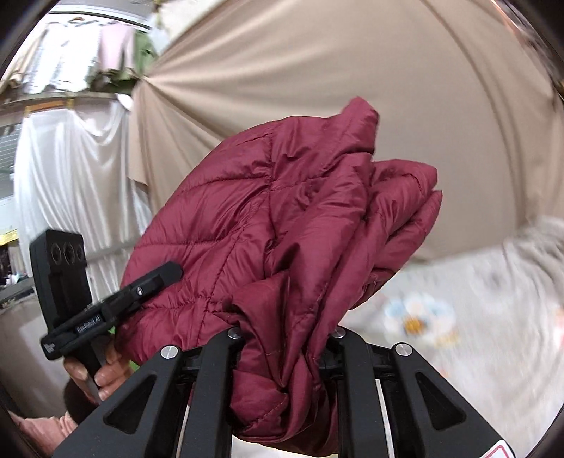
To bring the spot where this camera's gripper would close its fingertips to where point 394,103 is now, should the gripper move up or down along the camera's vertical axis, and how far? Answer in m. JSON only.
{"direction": "up", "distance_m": 0.399}

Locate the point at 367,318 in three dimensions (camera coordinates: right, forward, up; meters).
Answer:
(0.205, 0.481, -0.203)

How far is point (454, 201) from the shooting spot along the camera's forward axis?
506 millimetres

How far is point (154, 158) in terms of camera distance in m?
0.89

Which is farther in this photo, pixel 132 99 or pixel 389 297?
pixel 132 99

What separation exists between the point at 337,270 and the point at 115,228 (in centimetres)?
113.9

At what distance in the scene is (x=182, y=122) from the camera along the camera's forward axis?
727 mm

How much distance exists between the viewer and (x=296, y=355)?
0.09 meters

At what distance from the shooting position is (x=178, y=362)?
0.07m

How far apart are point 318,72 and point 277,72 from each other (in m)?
0.12

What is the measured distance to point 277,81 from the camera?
52.5cm

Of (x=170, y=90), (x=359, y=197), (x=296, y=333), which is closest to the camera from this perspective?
(x=296, y=333)

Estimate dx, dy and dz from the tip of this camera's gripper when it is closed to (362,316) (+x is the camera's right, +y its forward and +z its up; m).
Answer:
(0.195, 0.362, -0.162)

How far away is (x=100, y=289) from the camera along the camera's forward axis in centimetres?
72.5

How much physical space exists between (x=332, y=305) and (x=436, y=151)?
2.017 feet

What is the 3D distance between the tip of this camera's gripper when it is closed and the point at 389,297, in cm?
49.6

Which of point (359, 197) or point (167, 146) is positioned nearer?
point (359, 197)

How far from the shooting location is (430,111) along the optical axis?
1.399 feet

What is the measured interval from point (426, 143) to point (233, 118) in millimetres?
587

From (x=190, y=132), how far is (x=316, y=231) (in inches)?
32.50

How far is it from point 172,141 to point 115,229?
20.50 inches

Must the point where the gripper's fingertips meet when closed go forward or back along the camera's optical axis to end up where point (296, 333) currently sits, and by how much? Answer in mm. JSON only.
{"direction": "back", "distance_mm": 39}

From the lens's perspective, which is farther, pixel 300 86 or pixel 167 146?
pixel 167 146

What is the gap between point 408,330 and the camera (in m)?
0.41

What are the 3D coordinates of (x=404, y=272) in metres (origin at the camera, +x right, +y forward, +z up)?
(0.365, 0.584, -0.111)

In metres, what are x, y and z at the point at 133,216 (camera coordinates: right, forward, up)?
(-0.786, 0.938, 0.103)

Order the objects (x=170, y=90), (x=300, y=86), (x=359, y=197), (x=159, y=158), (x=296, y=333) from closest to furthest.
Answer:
(x=296, y=333)
(x=359, y=197)
(x=300, y=86)
(x=170, y=90)
(x=159, y=158)
